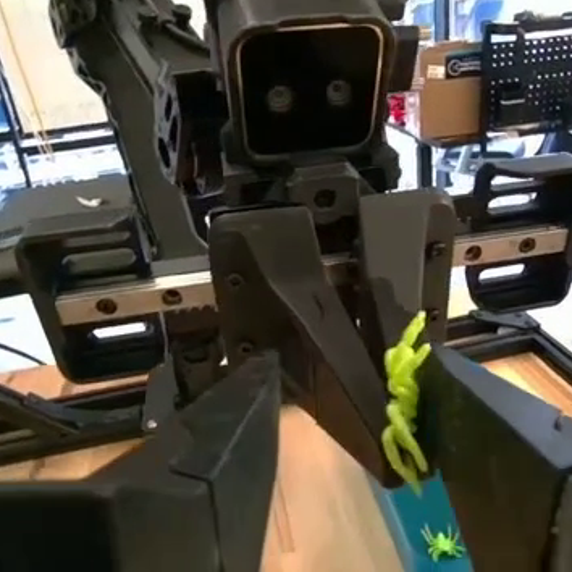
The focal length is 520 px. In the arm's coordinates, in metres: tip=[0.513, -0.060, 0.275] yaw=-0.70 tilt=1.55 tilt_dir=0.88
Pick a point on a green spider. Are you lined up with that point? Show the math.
Green spider: at (441, 542)
Going straight down, the gripper lands at: (365, 410)
Offset right in the picture ≈ 0.057 m
Offset up in the picture ≈ 0.188 m (as if seen from straight overhead; perspective puts the point's pixel below the landing spot)
Picture right, in the arm's axes = (cos(yaw), sin(yaw)) = (cos(-0.70), sin(-0.70)) = (0.765, -0.644)
Picture up, in the arm's axes = (-sin(yaw), cos(yaw)) = (0.644, 0.765)
Move = offset right × picture right + offset up × picture up = 0.057 × (0.765, -0.644) + 0.188 × (0.644, 0.765) = (0.165, 0.107) m
New position = tip + move = (0.513, -0.060) + (0.165, 0.107) = (0.678, 0.047) m
Distance to move = √(0.165² + 0.107²) = 0.197 m
Lined up (within 0.02 m)? 0.197 ≥ 0.02, so no
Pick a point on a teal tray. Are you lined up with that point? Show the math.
Teal tray: at (414, 513)
Going straight down, the gripper lands at: (365, 410)
Offset right in the picture ≈ 0.042 m
Offset up in the picture ≈ 0.217 m (as if seen from straight overhead; perspective puts the point's pixel below the landing spot)
Picture right, in the arm's axes = (cos(yaw), sin(yaw)) = (cos(-0.70), sin(-0.70)) = (0.765, -0.644)
Picture up, in the arm's axes = (-sin(yaw), cos(yaw)) = (0.644, 0.765)
Move = offset right × picture right + offset up × picture up = 0.042 × (0.765, -0.644) + 0.217 × (0.644, 0.765) = (0.172, 0.139) m
New position = tip + move = (0.513, -0.060) + (0.172, 0.139) = (0.685, 0.079) m
Distance to move = √(0.172² + 0.139²) = 0.221 m
Lined up (within 0.02 m)? 0.221 ≥ 0.02, so no
